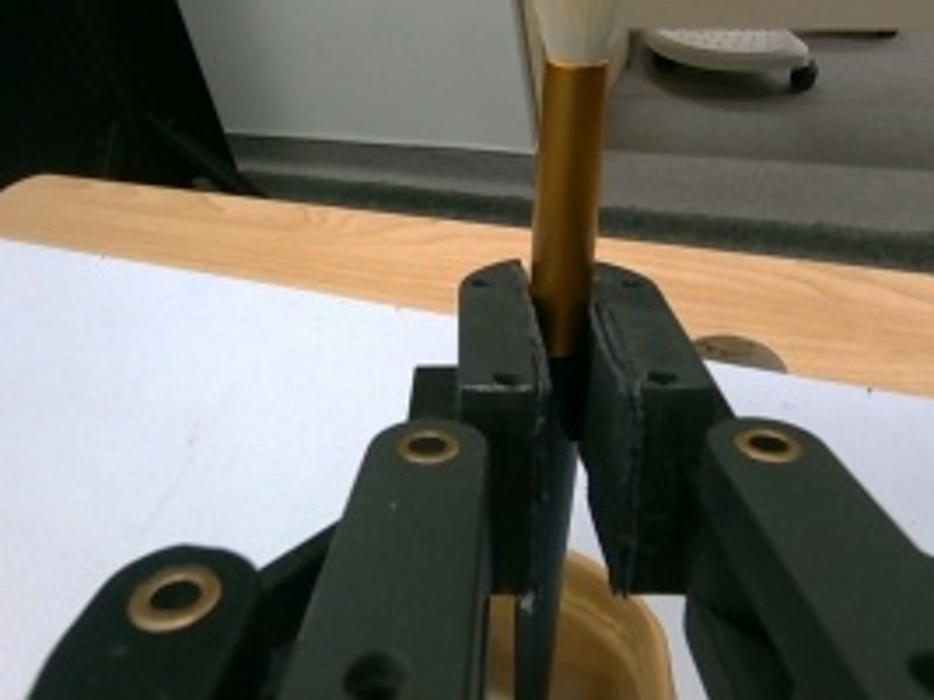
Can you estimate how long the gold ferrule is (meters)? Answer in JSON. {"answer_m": 0.036}
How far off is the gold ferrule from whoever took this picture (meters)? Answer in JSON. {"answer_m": 0.089}
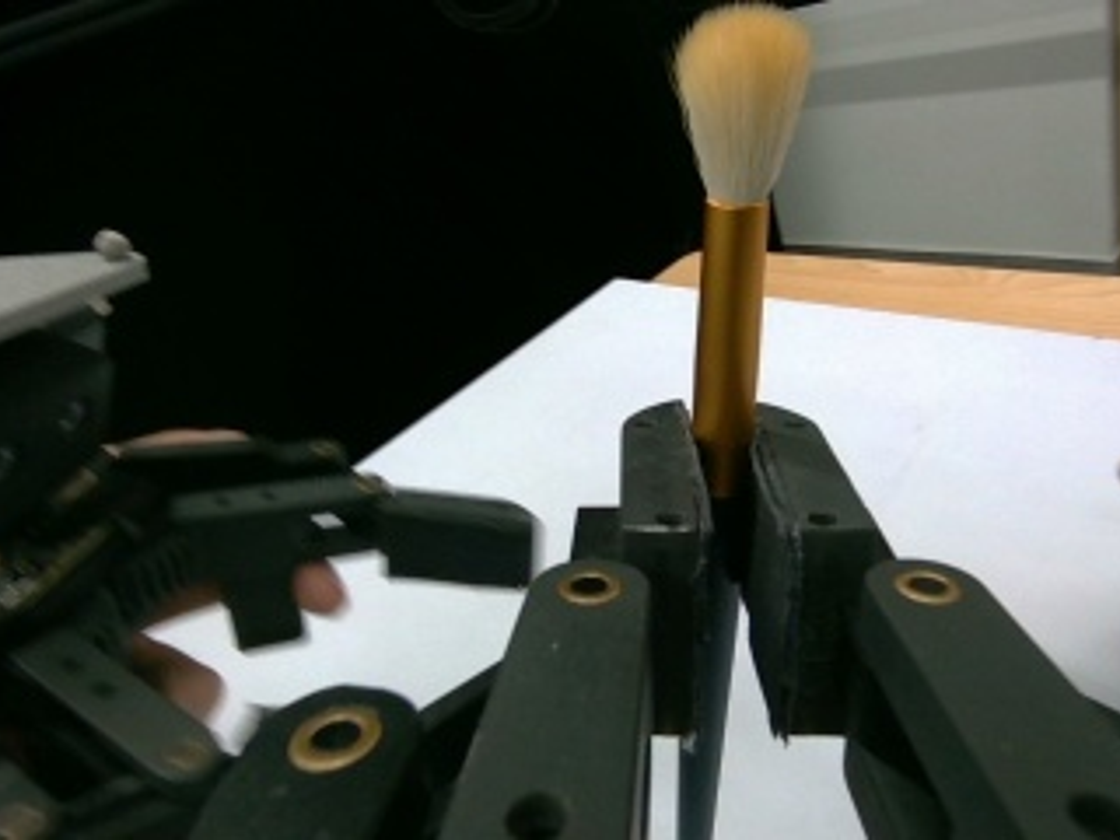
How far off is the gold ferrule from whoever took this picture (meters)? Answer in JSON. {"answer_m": 0.088}
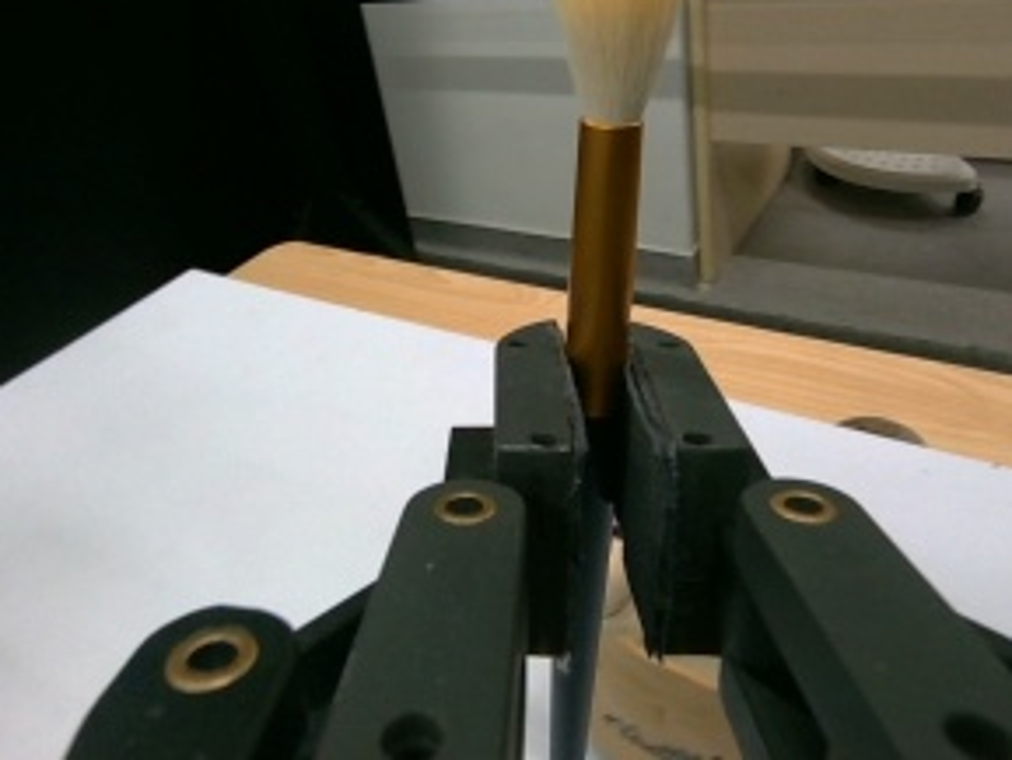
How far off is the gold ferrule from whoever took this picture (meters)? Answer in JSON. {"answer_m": 0.089}
